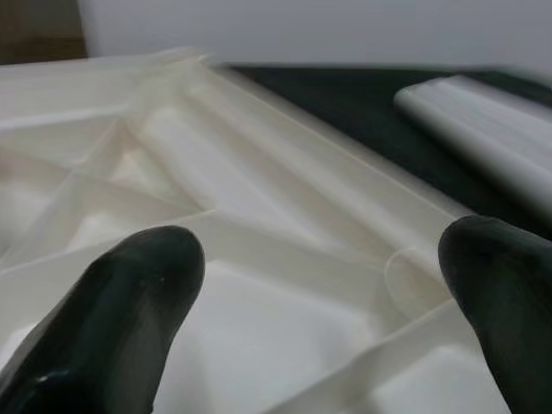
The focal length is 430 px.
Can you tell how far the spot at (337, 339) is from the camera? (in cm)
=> 21.5 cm.
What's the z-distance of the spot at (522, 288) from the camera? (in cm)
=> 7.1 cm.
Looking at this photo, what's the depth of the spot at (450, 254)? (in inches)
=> 3.8 in.
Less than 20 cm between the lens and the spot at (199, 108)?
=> No.
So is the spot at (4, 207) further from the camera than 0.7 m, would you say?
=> No.
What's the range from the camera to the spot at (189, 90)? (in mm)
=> 438 mm.
